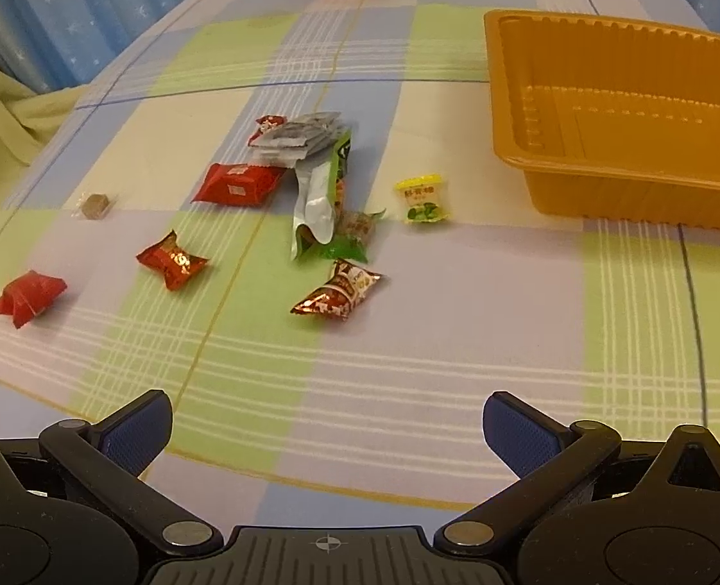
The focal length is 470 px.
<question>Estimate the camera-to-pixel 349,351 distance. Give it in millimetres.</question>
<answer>266 millimetres</answer>
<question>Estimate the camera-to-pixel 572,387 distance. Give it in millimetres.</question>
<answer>231 millimetres</answer>
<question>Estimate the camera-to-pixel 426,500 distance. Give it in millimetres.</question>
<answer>213 millimetres</answer>
